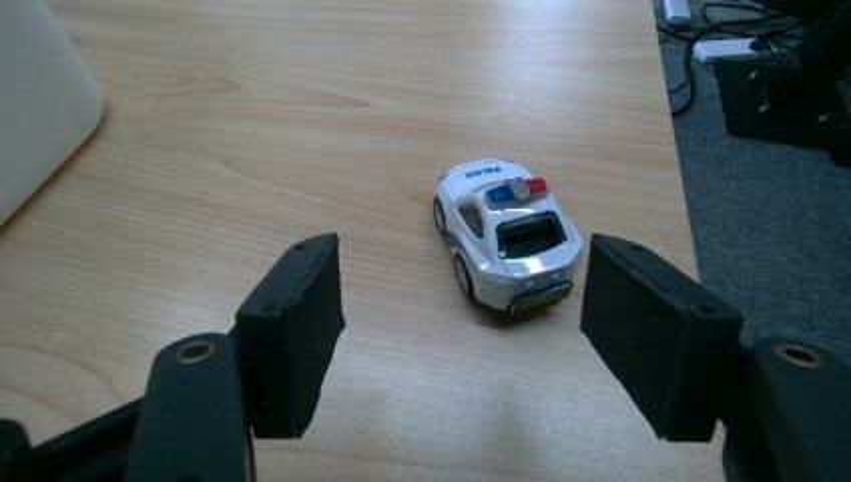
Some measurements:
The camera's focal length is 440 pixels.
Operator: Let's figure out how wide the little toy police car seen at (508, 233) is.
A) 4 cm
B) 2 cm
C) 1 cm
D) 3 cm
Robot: A
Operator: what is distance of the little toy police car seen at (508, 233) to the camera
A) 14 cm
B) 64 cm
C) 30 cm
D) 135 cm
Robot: A
